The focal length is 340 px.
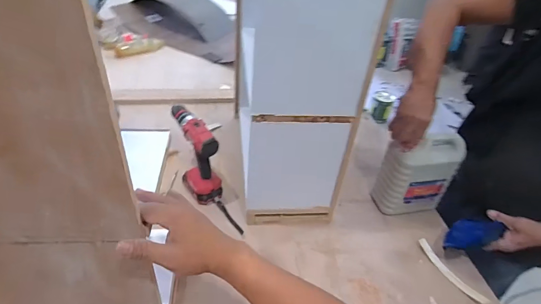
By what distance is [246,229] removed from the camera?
2.864 feet

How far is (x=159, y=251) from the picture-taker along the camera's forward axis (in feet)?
1.299

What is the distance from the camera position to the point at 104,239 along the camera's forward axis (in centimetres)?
43.4

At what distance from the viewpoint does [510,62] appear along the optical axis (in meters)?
0.804

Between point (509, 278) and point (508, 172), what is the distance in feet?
1.022

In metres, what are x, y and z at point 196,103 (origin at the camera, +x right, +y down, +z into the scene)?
(-0.262, -0.171, 1.211)

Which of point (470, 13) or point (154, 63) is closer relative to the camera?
point (470, 13)

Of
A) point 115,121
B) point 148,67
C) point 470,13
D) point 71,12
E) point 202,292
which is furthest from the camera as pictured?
point 148,67

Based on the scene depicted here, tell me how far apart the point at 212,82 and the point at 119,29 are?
722 mm

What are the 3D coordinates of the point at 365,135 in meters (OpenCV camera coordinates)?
(0.348, -0.061, 1.255)

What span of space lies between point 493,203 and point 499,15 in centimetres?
48.0

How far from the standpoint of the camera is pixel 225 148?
1.134 m

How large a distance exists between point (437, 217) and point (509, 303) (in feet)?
5.450

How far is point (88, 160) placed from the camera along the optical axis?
35.4 centimetres

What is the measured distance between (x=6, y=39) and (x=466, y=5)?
94.3cm

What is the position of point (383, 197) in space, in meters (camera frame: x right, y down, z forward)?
(0.308, 0.123, 0.929)

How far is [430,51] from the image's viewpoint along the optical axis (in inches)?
33.12

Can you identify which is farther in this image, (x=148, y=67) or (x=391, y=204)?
(x=148, y=67)

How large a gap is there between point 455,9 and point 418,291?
69.1cm

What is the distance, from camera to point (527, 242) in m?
0.725

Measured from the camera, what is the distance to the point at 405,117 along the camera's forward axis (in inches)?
31.53

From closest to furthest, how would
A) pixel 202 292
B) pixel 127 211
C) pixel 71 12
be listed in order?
pixel 71 12 < pixel 127 211 < pixel 202 292

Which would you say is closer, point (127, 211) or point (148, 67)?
point (127, 211)
